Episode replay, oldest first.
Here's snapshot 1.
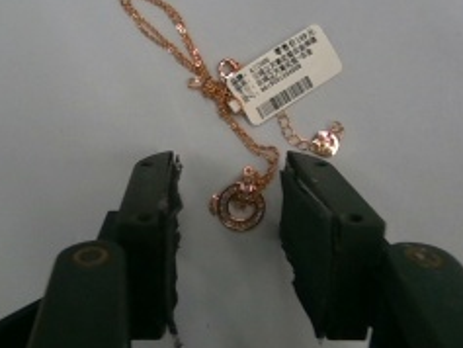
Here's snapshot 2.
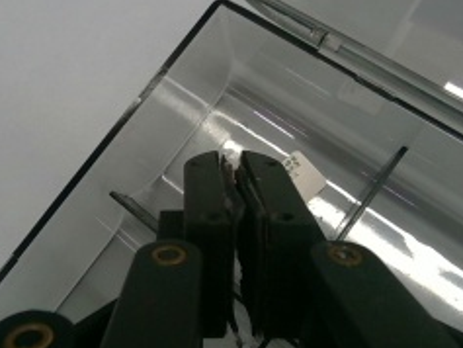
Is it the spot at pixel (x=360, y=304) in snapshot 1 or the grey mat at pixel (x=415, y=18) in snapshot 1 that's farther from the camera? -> grey mat at pixel (x=415, y=18) in snapshot 1
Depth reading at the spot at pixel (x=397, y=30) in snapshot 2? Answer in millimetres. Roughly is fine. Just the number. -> 154
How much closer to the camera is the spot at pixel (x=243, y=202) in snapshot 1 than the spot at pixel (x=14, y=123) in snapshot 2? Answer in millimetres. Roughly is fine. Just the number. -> 49
